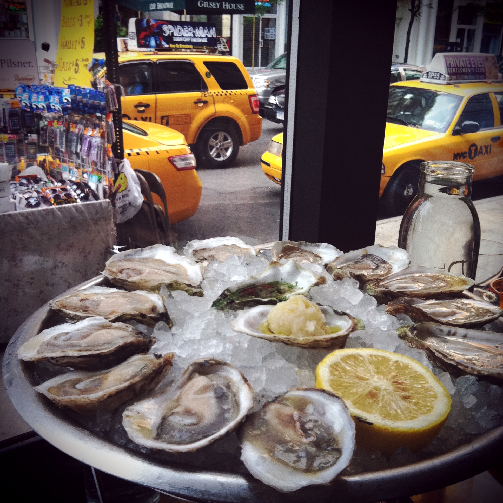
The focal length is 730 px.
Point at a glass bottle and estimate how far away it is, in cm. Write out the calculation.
Location: (442, 219)
Edges: (442, 161), (442, 270)
Size in the image = 270 - 161 = 109 px
True size ~ 14.0 cm
Distance = focal length * true size / size in the image = 730 * 14.0 / 109 = 93.8 cm
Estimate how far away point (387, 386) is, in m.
0.717
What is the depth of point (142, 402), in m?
0.709
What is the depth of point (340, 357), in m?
0.732
